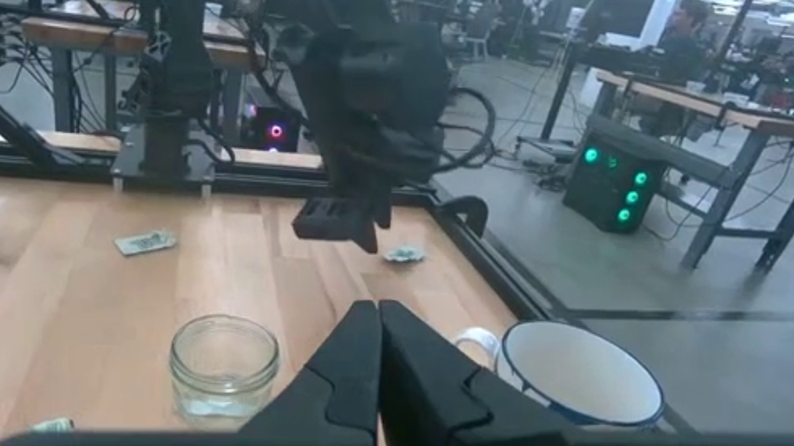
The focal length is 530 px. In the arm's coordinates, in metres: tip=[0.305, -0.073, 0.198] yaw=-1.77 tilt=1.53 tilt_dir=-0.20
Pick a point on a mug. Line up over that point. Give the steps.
Mug: at (563, 364)
Where the gripper would land: below the picture
Error right in the picture ≈ 0.144 m
Error up in the picture ≈ 0.166 m
Picture right, in the arm's axes = (cos(yaw), sin(yaw)) = (cos(-1.77), sin(-1.77)) = (-0.198, -0.980)
Picture up, in the arm's axes = (-sin(yaw), cos(yaw)) = (0.980, -0.198)
Move = error right × picture right + error up × picture up = 0.144 × (-0.198, -0.980) + 0.166 × (0.980, -0.198) = (0.134, -0.174) m
Target = tip + move = (0.305, -0.073) + (0.134, -0.174) = (0.439, -0.247) m
Distance to move = √(0.134² + (-0.174)²) = 0.220 m
Lined up already (within 0.02 m)? 0.220 ≥ 0.02, so no
